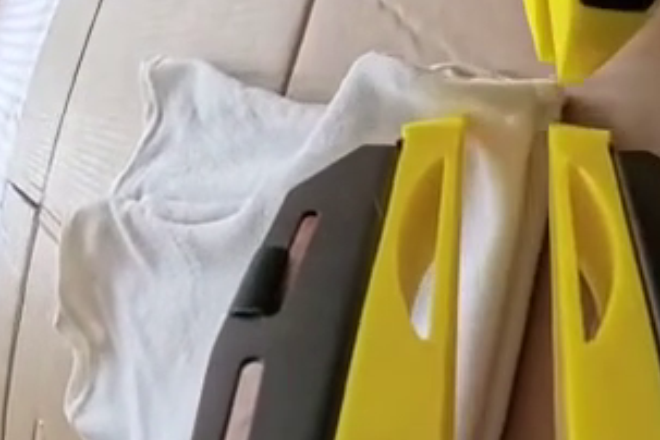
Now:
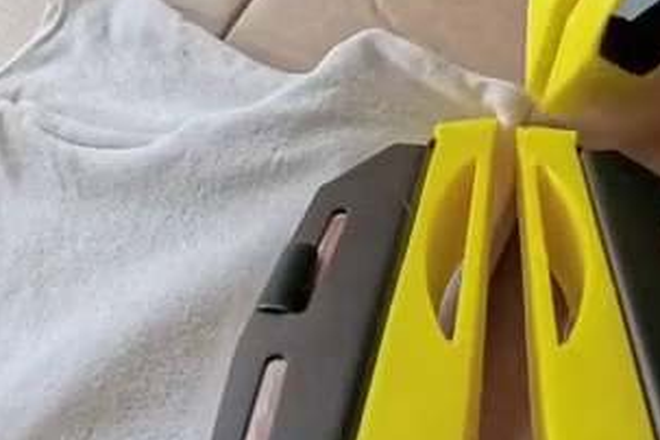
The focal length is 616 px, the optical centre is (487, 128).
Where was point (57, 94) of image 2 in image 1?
[169, 181]
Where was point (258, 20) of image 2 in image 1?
[308, 66]
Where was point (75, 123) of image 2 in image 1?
[185, 204]
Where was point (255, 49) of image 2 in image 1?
[308, 93]
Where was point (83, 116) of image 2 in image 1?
[191, 196]
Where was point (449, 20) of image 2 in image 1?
[460, 11]
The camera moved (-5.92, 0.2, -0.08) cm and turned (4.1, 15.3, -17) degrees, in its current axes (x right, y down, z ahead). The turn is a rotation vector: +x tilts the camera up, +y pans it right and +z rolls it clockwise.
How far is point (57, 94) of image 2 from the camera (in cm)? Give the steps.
In image 1: (169, 181)
Lens distortion: too large to triangulate
Depth by eye: about 32.0 cm
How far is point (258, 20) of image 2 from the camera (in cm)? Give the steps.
In image 1: (308, 66)
Lens distortion: too large to triangulate
Depth by eye: about 33.0 cm
